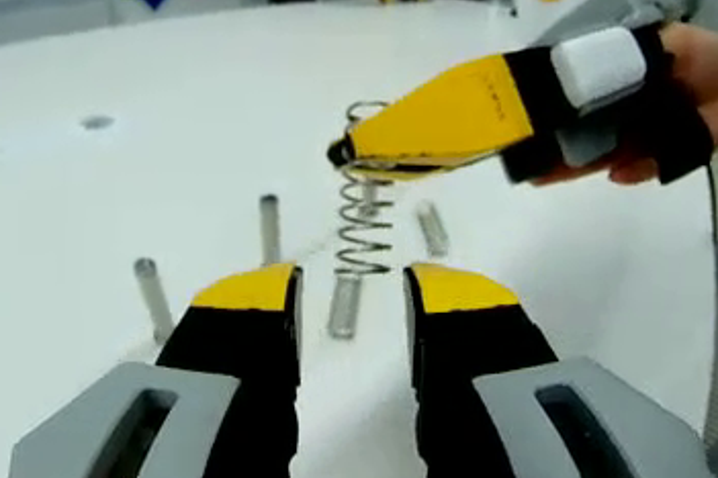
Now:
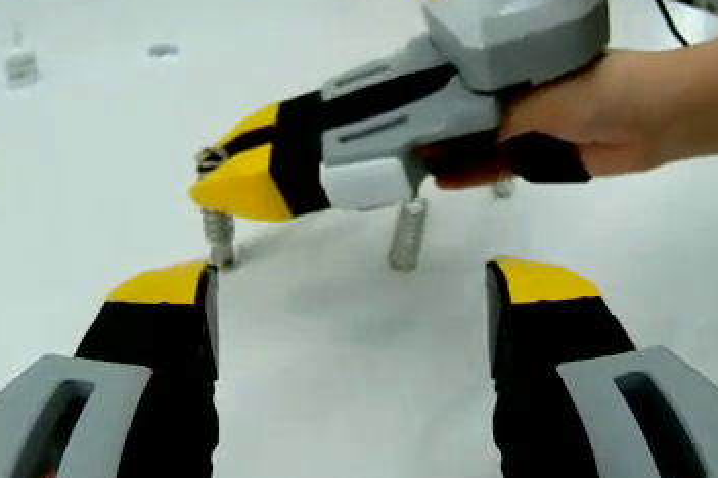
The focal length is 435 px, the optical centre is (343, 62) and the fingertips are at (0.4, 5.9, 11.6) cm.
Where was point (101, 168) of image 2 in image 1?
[47, 250]
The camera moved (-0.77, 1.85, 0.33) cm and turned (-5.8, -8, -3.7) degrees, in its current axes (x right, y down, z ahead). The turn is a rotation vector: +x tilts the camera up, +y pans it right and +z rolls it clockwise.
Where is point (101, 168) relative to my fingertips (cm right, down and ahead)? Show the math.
Same point in image 1: (47, 250)
Lens distortion: too large to triangulate
Depth by eye: about 26.8 cm
Right of the camera: about -17.2 cm
Down from the camera: about 7.6 cm
From the fingertips = (right, down, depth) - fingertips = (-17.2, 7.6, 26.8) - (0.4, 5.9, 11.6) = (-17.6, 1.7, 15.2) cm
Would the fingertips close on that exact spot? no
